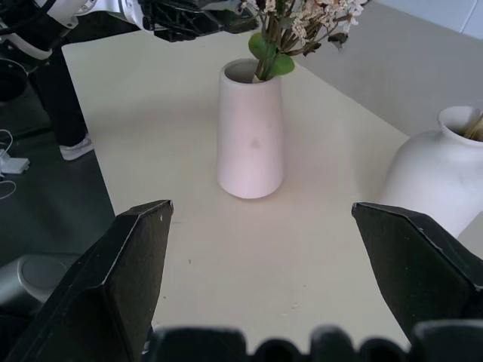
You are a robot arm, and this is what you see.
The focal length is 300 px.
**Making a two-panel strip of the bottle @ x=445, y=173 and the white vase arranged as they are in the photo, which panel goes on the right, the white vase or the bottle @ x=445, y=173?**
the bottle

**If the left half of the photo were blacked out, could you still see the bottle @ x=445, y=173?**
yes

